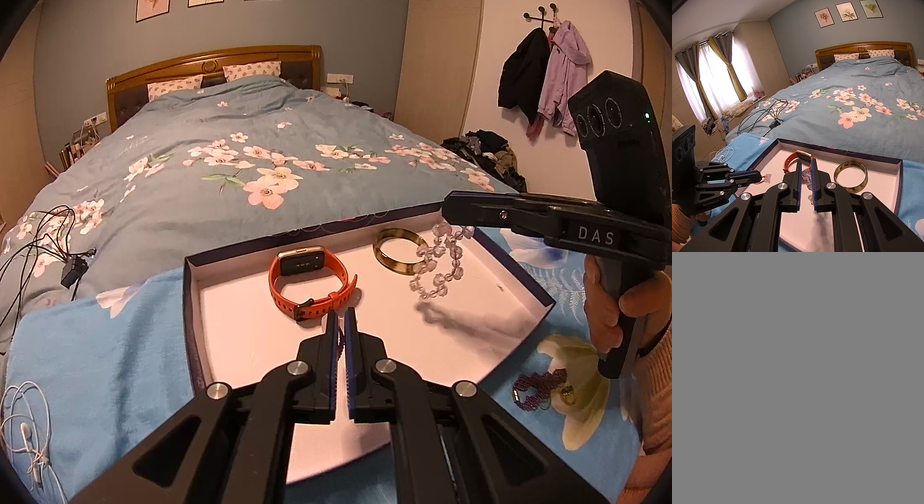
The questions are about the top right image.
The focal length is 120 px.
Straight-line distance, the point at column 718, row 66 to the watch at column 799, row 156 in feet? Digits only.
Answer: 8.8
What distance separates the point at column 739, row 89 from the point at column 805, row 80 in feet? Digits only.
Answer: 5.1
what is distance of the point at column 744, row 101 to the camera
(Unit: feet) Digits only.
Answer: 7.7
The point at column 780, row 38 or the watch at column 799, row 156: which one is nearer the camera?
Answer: watch at column 799, row 156
